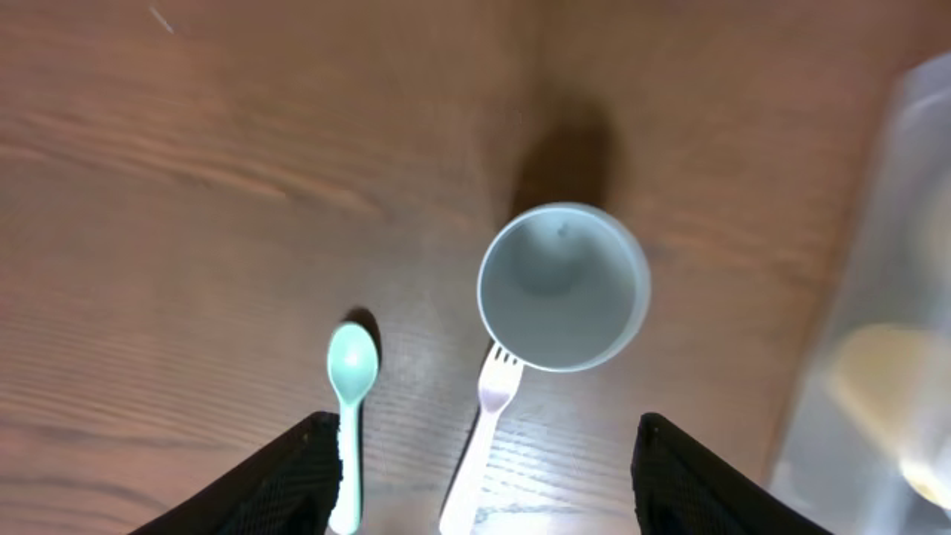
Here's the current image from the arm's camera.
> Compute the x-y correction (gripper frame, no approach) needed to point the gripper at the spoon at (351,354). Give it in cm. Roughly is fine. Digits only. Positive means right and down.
[-8, 12]
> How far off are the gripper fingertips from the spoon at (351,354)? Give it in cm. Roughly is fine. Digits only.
24
